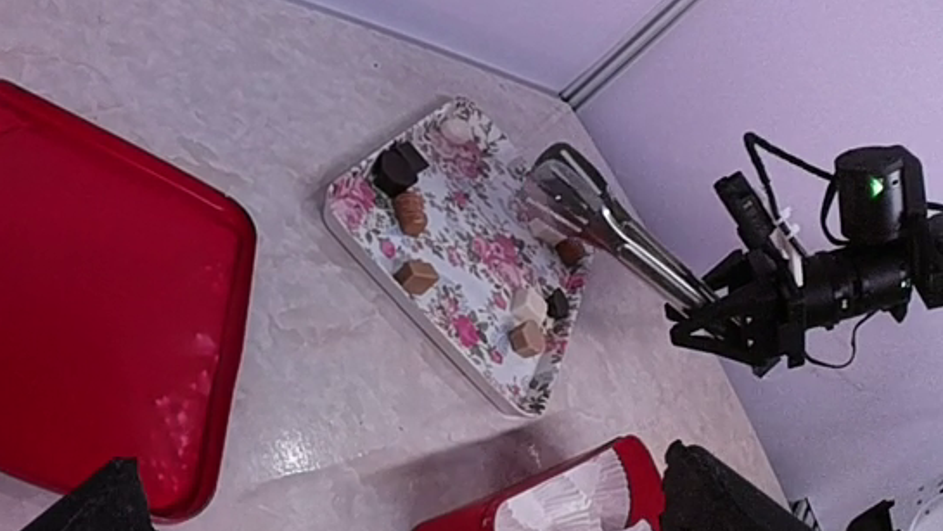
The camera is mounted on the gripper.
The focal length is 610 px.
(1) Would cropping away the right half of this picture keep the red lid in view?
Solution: yes
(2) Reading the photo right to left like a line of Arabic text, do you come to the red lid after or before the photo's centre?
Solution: after
